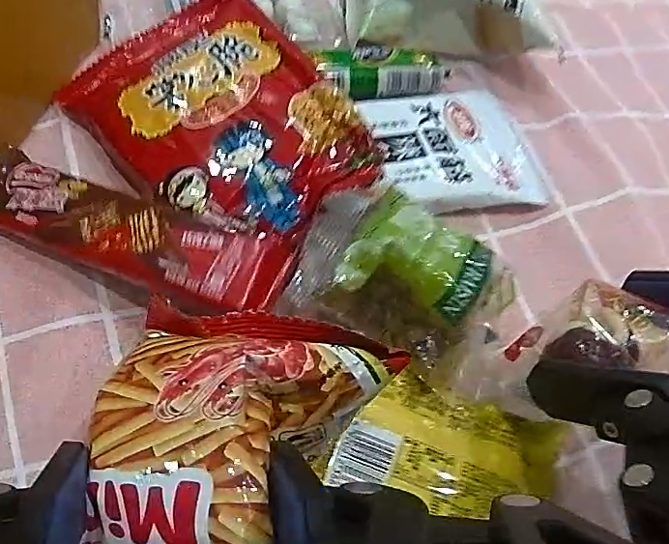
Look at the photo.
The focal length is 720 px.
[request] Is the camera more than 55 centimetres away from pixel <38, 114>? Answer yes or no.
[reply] no
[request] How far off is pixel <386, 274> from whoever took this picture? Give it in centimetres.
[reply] 22.8 centimetres
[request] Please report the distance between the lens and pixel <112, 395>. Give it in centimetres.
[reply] 14.7 centimetres
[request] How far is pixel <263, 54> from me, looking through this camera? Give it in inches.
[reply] 10.4 inches
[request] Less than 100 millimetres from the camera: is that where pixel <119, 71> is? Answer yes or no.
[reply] no
